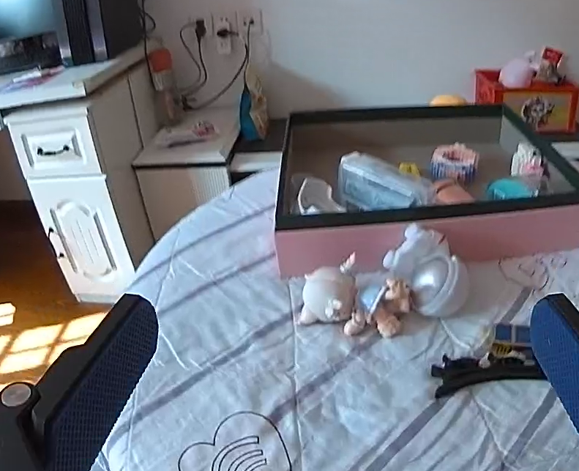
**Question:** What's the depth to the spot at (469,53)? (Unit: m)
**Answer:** 1.36 m

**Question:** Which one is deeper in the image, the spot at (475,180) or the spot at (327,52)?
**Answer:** the spot at (327,52)

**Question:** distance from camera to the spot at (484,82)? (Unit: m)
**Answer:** 1.32 m

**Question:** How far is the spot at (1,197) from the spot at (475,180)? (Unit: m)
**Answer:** 2.22 m

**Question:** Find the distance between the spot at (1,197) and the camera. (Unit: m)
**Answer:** 1.93 m

